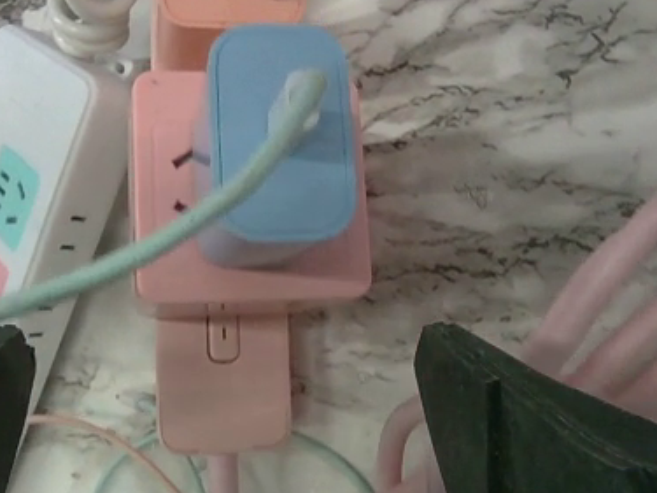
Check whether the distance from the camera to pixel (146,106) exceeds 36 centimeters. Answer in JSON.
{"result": false}

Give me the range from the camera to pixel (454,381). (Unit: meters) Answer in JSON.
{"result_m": 0.129}

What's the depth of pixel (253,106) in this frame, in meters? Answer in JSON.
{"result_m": 0.128}

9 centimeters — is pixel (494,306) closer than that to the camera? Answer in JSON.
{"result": false}

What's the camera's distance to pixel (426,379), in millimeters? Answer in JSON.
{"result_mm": 149}

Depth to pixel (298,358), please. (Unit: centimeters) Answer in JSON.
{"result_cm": 24.7}

